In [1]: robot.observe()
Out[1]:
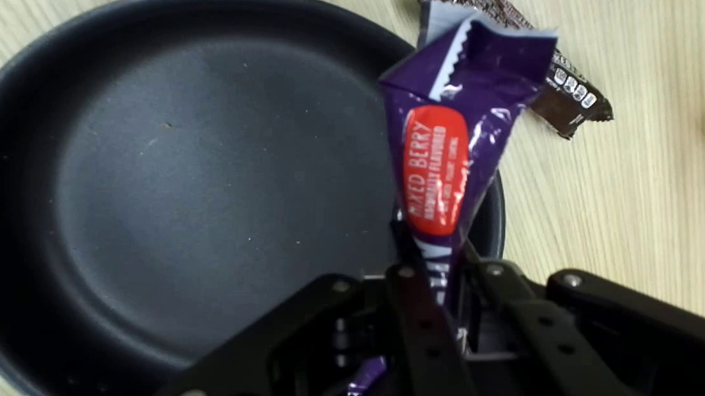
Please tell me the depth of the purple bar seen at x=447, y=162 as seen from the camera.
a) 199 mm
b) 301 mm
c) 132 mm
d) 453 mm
c
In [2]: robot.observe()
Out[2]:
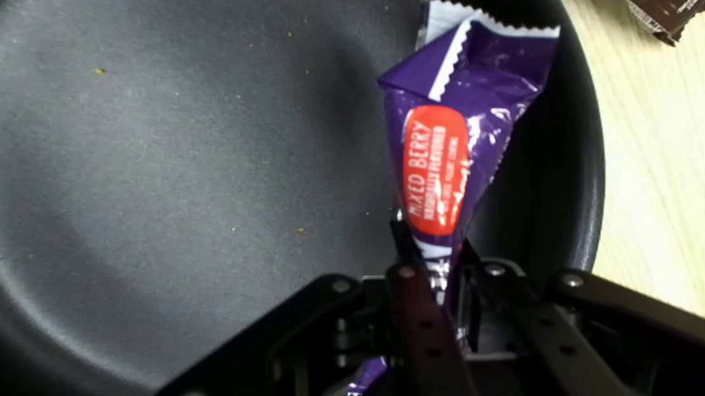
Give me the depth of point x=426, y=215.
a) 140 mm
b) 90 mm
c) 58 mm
a
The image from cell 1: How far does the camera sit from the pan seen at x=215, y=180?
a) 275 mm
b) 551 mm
a
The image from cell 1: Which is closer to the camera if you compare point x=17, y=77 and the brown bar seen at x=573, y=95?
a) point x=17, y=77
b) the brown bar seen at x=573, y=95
a
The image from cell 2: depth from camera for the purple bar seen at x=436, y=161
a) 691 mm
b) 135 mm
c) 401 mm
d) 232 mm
b
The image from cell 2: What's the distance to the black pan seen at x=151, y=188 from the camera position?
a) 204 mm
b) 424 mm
a
